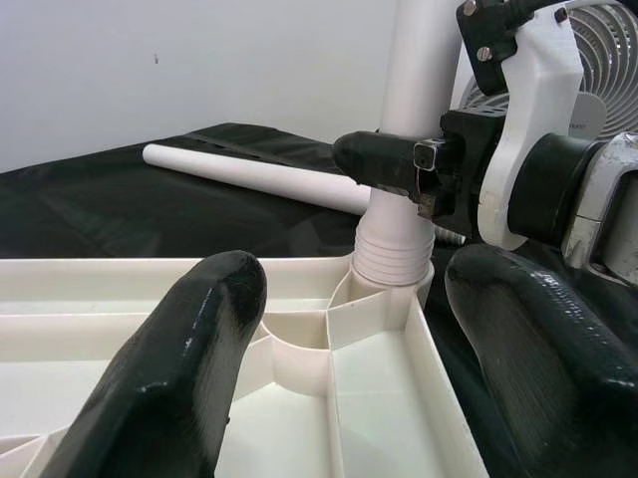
The distance between the lens and the threaded socket near (x=394, y=254) is 23.0 centimetres.
The distance between the lens and point (x=100, y=251) is 32.6 centimetres.
The distance between the lens and point (x=163, y=51) is 58.2 centimetres.
The distance between the lens and point (x=388, y=300) is 24.0 centimetres.
The distance between the lens and point (x=189, y=335) is 6.2 centimetres.
The distance between the lens and point (x=379, y=427) is 19.2 centimetres.
